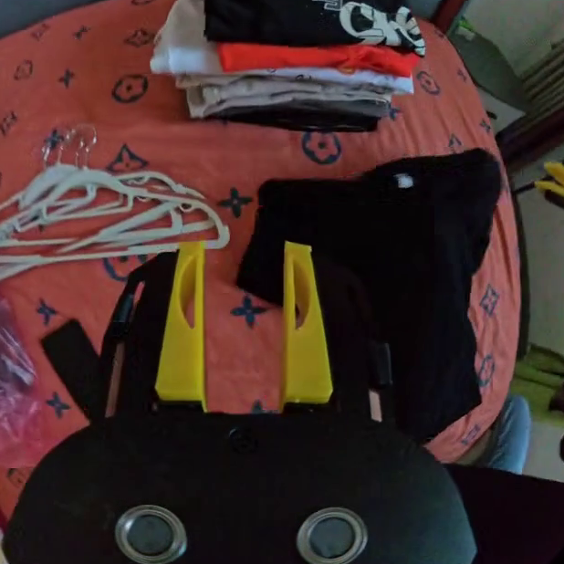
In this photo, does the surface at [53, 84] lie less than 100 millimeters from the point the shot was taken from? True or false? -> false
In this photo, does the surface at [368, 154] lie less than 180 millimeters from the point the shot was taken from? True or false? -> false
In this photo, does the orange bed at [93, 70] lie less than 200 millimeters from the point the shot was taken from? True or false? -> false
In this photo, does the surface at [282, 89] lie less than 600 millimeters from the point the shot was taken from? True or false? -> true
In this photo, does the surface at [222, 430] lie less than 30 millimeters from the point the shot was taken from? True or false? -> false
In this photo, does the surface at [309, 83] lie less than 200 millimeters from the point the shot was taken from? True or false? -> false
